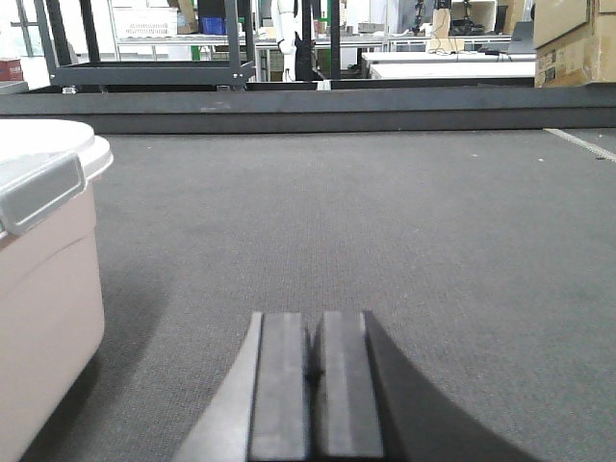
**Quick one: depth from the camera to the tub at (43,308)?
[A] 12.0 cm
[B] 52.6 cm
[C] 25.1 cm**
C

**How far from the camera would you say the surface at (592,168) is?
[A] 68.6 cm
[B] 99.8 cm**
A

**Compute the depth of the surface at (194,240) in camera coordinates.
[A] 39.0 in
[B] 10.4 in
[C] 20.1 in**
C

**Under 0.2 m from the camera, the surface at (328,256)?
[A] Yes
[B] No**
B

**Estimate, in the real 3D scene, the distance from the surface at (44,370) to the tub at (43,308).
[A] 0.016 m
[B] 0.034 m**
B

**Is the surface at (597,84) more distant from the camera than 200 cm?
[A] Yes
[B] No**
B

